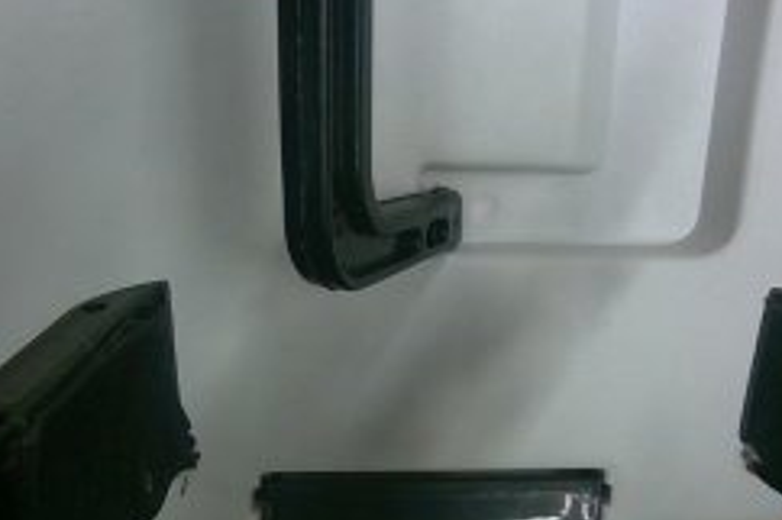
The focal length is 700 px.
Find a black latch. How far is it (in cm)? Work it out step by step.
Pixel: (434, 511)
Opposite edges: (263, 518), (602, 513)
Size in the image = √((602 - 263)² + (518 - 513)²) = 339 px
Actual size ≈ 6.8 cm
Distance from the camera = focal length · actual size / size in the image = 700 · 6.8 / 339 = 14.0 cm
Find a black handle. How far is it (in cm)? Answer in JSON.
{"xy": [337, 121], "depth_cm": 8.4}
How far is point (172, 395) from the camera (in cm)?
9.4
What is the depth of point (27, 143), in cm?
12.1
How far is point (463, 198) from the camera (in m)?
0.129
